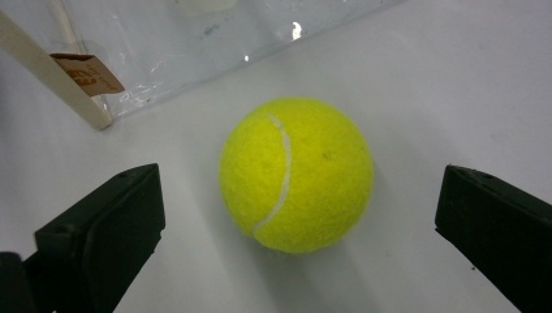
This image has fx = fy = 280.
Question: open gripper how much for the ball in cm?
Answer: 5.8

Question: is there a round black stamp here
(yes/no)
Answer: no

